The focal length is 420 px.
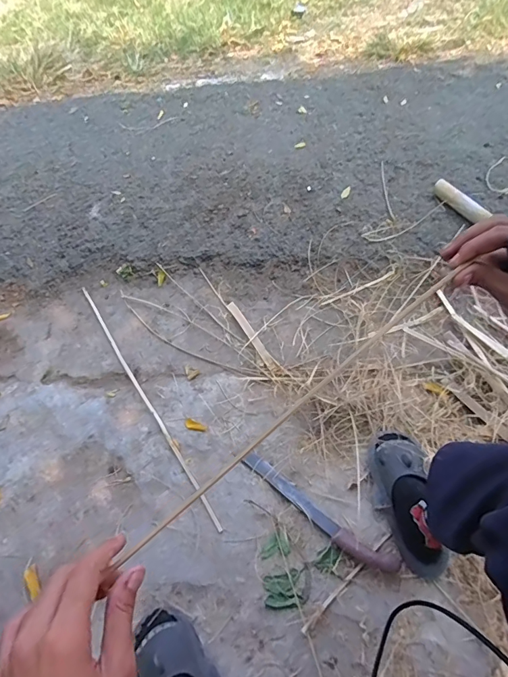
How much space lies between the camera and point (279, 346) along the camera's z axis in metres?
1.19

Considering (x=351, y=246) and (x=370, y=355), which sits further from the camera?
(x=351, y=246)

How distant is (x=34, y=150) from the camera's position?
1783 millimetres

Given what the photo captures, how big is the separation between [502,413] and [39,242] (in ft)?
4.88

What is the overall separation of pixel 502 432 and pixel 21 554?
113.5 cm

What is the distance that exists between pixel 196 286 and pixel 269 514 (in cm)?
72.3

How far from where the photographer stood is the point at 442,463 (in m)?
0.73

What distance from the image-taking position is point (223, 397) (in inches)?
44.11

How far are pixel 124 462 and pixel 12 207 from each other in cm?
109.7

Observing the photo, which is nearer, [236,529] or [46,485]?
[236,529]

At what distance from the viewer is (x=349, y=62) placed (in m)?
2.16

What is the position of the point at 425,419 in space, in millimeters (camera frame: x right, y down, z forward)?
(418, 196, 1030)

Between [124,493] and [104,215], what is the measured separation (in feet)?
3.13

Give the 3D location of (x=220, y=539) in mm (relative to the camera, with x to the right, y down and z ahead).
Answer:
(-72, 431, 910)

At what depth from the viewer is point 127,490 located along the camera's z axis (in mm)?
1003

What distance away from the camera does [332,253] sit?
1.33 meters

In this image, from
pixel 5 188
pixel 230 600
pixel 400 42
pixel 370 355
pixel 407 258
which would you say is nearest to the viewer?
pixel 230 600

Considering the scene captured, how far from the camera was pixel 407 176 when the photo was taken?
146.9cm

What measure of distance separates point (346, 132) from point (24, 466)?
1588 millimetres

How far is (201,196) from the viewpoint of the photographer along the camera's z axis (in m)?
1.50

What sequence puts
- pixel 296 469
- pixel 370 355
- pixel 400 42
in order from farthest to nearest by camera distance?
pixel 400 42, pixel 370 355, pixel 296 469

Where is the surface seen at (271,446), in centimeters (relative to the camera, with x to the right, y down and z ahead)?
(4.2, 26.5, 103.5)

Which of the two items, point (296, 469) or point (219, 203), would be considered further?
point (219, 203)
